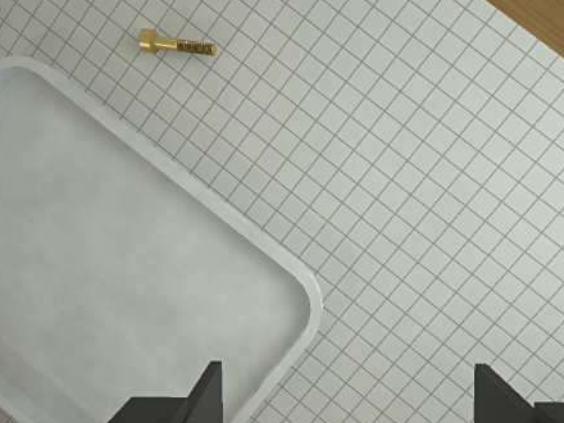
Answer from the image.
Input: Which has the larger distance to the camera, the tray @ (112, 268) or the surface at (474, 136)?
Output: My answer is the tray @ (112, 268).
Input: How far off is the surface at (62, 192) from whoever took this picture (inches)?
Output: I'd say 11.0 inches.
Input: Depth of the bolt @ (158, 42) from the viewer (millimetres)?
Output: Looks like 257 millimetres.
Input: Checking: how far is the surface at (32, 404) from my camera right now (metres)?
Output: Estimated at 0.287 metres.
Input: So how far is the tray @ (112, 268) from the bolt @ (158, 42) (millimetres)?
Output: That's roughly 165 millimetres.
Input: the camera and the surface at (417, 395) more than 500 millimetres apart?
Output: No.
